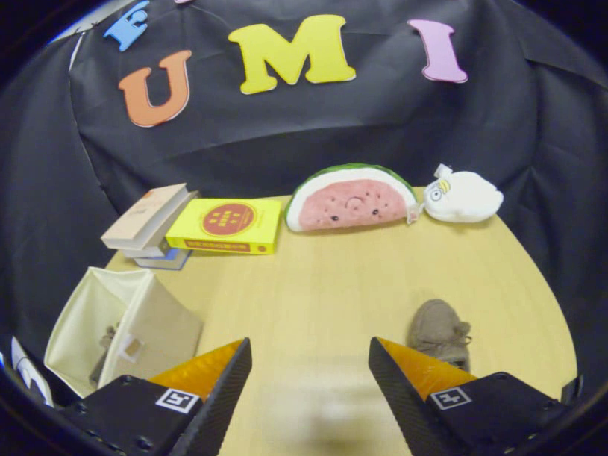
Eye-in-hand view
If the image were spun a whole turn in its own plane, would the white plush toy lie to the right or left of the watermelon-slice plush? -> Right
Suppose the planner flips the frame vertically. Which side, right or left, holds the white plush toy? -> Right
